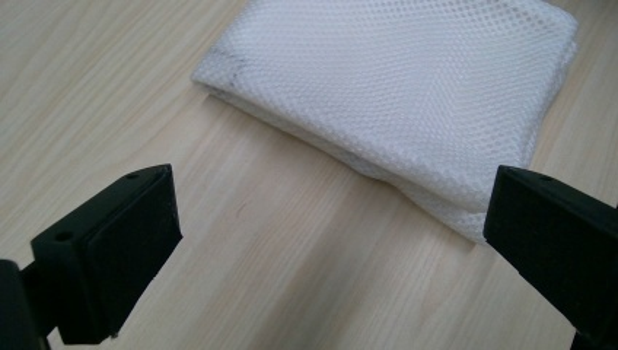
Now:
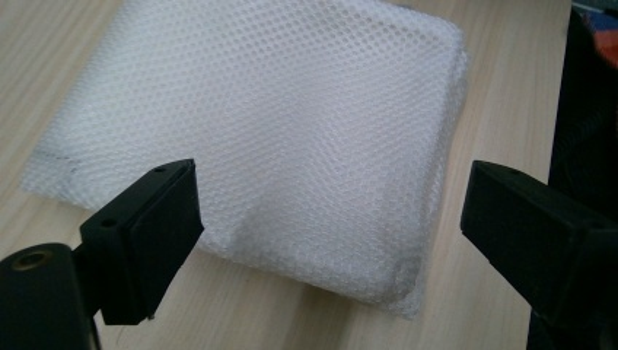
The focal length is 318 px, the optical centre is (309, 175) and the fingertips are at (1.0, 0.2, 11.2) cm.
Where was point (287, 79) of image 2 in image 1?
[416, 36]
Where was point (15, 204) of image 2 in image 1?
[169, 96]
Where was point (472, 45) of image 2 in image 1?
[579, 40]
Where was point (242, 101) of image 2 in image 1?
[376, 45]
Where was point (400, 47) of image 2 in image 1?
[517, 28]
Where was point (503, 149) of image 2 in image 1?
[589, 137]
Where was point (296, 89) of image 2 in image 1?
[423, 45]
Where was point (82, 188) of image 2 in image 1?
[244, 82]
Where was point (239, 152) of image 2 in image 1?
[371, 82]
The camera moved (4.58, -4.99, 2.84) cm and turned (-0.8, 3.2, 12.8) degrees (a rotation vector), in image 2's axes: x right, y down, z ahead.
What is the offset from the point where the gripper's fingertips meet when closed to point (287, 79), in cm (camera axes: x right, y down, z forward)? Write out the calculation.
Match in image 1: (416, 36)
Lens distortion: small
Without the rotation = (416, 36) rotated by (0.8, -3.2, -12.8) degrees = (364, 15)
Disparity in x = 364 - 287 = 77 px
Pixels from centre = 364 - 309 = 55 px
Depth = (focal length × move right - pixels from centre × move ahead) / disparity = (318 × 4.58 - 55 × 2.84) / 77 = (1456.44 - 156.2) / 77 = 1300.24 / 77 = 16.9 cm
Right of the camera = (x - centre x) × depth / focal length = (287 - 309) × 16.9 / 318 = -1.2 cm
Down from the camera = (y - centre y) × depth / focal length = (79 - 175) × 16.9 / 318 = -5.1 cm
Offset = (right, down, depth) - fingertips = (-1.2, -5.1, 16.9) - (1.0, 0.2, 11.2) = (-2.2, -5.3, 5.7) cm
Between the fingers? no
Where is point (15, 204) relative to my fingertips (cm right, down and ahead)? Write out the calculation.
Match in image 1: (169, 96)
Lens distortion: small
Without the rotation = (169, 96) rotated by (0.8, -3.2, -12.8) degrees = (132, 125)
Disparity in x = 132 - 15 = 117 px
Pixels from centre = 132 - 309 = -177 px
Depth = (focal length × move right - pixels from centre × move ahead) / disparity = (318 × 4.58 - (-177) × 2.84) / 117 = (1456.44 - (-502.68)) / 117 = 1959.12 / 117 = 16.7 cm
Right of the camera ≈ -15.6 cm
Down from the camera ≈ 1.6 cm
Offset = (right, down, depth) - fingertips = (-15.6, 1.6, 16.7) - (1.0, 0.2, 11.2) = (-16.6, 1.4, 5.5) cm
Between the fingers? no
